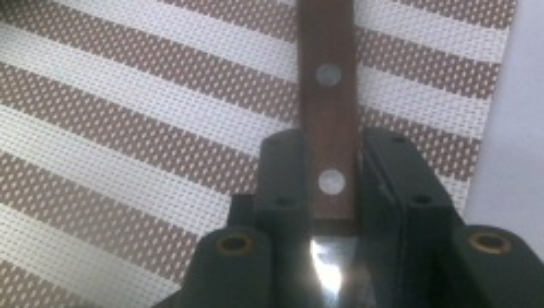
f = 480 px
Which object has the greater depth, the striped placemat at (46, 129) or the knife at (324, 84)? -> I think the striped placemat.
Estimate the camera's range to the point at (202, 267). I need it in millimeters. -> Roughly 63 millimeters.
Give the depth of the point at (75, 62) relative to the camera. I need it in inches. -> Approximately 5.2 inches.
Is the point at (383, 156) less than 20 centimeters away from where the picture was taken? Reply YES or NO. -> YES.
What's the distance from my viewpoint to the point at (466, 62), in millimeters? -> It's 122 millimeters away.
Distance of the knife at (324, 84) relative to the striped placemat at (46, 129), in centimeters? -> Roughly 7.5 centimeters in a straight line.
